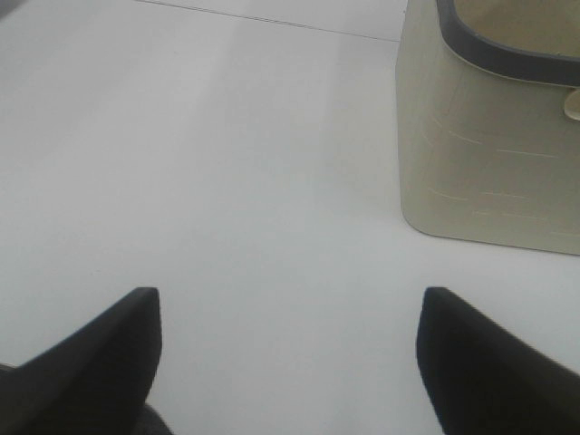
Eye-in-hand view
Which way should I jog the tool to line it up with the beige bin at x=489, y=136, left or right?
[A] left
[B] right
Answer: B
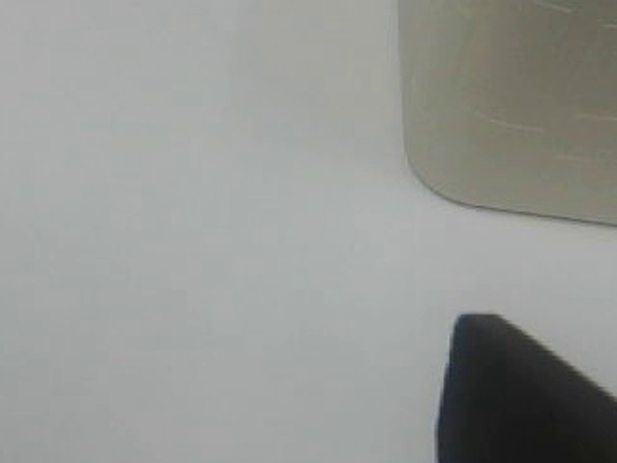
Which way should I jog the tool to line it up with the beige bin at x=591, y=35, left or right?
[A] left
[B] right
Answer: B
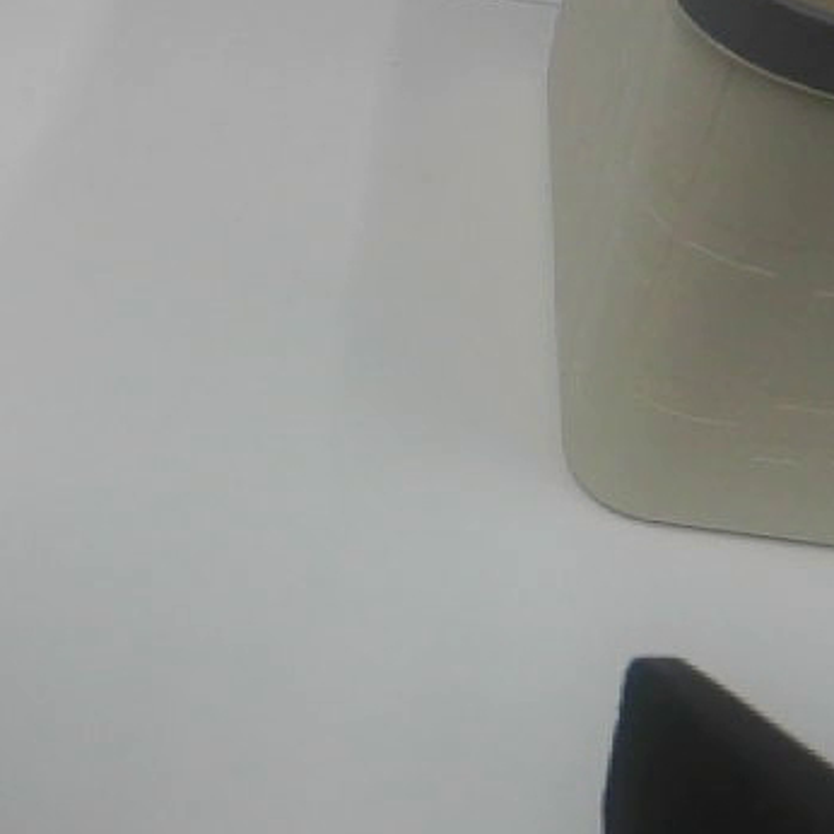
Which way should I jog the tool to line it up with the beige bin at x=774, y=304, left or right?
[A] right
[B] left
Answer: A
